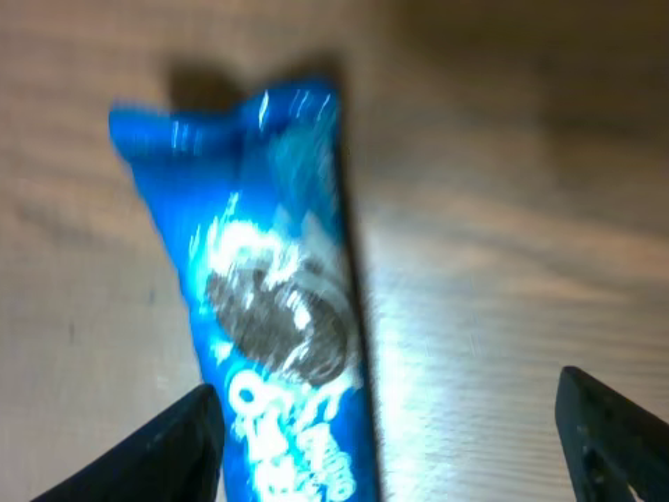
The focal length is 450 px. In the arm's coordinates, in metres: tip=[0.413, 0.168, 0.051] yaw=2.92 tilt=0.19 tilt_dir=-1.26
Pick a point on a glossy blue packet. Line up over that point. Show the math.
Glossy blue packet: at (233, 169)
Going straight down, the gripper lands at: (394, 306)
Offset right in the image ~ -0.041 m
Offset up in the image ~ 0.047 m
Image right, in the arm's axes = (cos(yaw), sin(yaw)) = (cos(2.92), sin(2.92)) = (-0.976, 0.220)
Image up, in the arm's axes = (-sin(yaw), cos(yaw)) = (-0.220, -0.976)
Move = offset right * image right + offset up * image up = -0.041 * (-0.976, 0.220) + 0.047 * (-0.220, -0.976) = (0.030, -0.055) m
Target = tip + move = (0.413, 0.168) + (0.030, -0.055) = (0.443, 0.113) m
Length of the move = sqrt(0.030**2 + (-0.055)**2) = 0.063 m
Already lined up (within 0.02 m)? 0.063 >= 0.02, so no
